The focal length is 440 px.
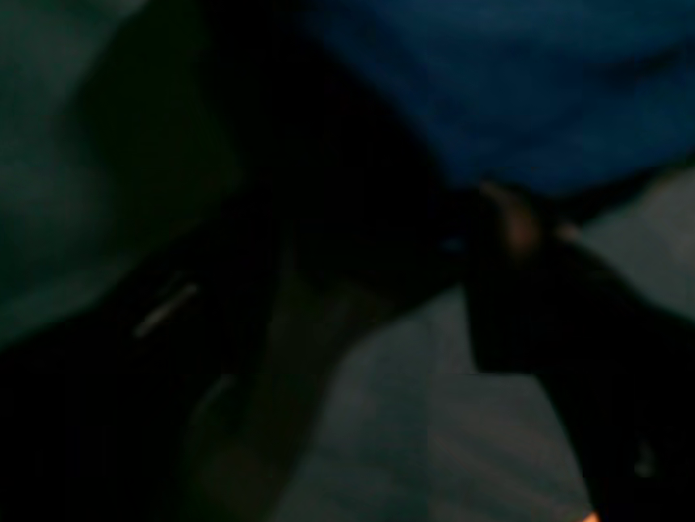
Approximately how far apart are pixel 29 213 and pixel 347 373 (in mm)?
97

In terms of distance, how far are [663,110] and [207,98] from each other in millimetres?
171

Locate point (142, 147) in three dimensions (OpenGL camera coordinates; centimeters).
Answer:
(-5.5, 3.0, -12.3)

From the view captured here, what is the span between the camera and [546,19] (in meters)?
0.150

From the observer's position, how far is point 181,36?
0.123 m

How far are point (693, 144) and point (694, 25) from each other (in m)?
0.049

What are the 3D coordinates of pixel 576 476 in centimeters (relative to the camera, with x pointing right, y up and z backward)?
(8.8, -8.3, -16.2)

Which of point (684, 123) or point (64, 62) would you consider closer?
point (64, 62)

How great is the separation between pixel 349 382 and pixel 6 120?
0.116 metres

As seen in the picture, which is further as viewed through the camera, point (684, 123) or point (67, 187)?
point (684, 123)

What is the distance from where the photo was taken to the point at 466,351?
148 millimetres

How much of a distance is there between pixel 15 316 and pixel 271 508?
89 mm

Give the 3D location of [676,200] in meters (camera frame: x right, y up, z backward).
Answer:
(0.134, 0.025, -0.167)

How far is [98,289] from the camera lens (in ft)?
0.404

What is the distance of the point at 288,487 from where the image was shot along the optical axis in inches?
5.46

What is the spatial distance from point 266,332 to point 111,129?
2.72 inches

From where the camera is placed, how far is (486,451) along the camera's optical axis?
153 millimetres

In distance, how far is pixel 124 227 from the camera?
123 millimetres

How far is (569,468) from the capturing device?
0.529ft

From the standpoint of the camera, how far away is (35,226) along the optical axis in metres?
0.119
